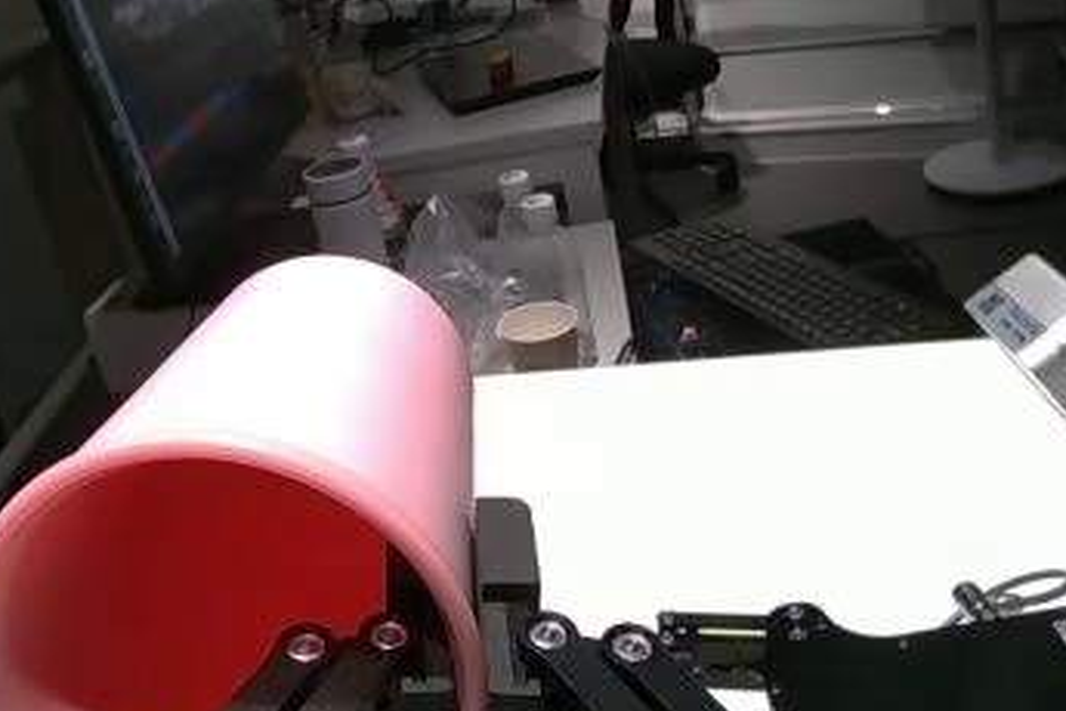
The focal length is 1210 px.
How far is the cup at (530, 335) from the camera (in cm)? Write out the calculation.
Real span: about 7.3 cm
Endpoints: (499, 335), (576, 335)
Apparent span = 576 - 499 = 77 px
Distance from the camera = focal length * real span / apparent span = 1210 * 7.3 / 77 = 114.7 cm
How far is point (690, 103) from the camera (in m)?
3.381
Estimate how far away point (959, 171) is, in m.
2.998
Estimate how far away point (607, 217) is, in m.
1.571
